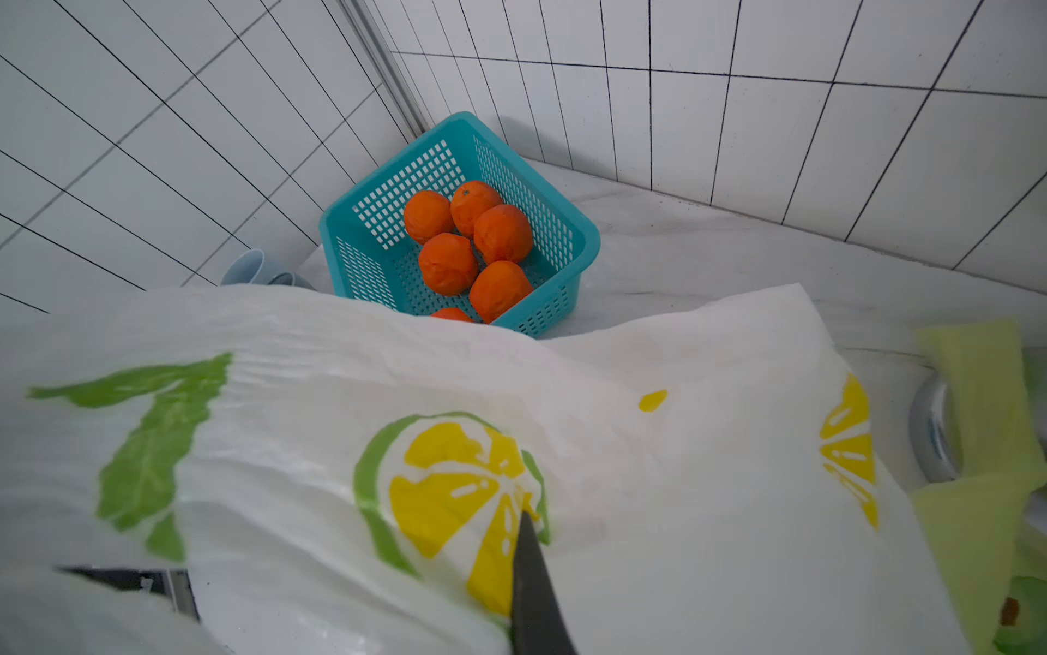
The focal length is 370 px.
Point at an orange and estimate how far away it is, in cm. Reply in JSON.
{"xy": [499, 290], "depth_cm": 40.1}
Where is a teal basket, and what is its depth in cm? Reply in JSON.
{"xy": [459, 153], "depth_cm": 54.1}
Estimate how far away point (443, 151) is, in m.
0.536
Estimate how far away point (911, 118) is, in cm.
26.8
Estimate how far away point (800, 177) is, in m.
0.351
